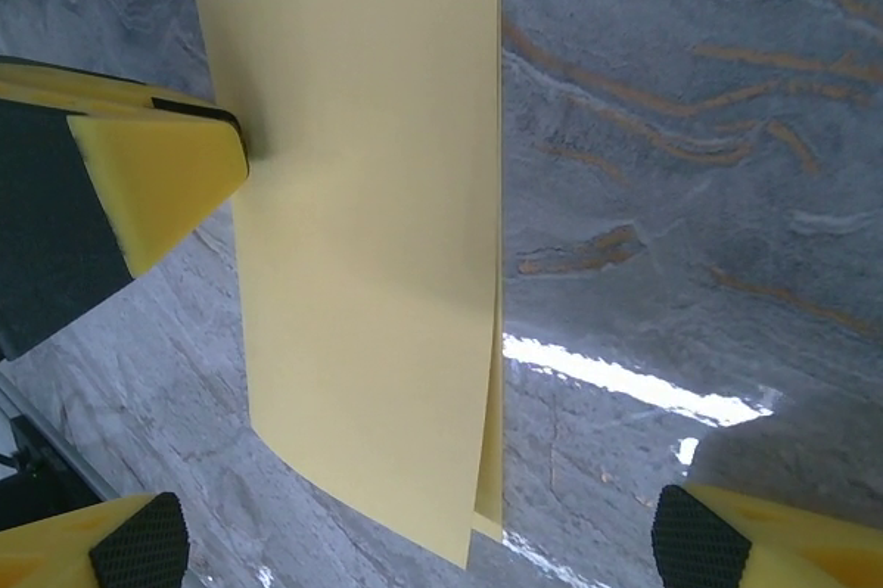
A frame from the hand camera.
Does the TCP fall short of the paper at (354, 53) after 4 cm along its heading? yes
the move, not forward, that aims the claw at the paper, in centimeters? 1.3 cm left / 6.7 cm up
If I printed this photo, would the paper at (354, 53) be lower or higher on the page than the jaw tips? higher
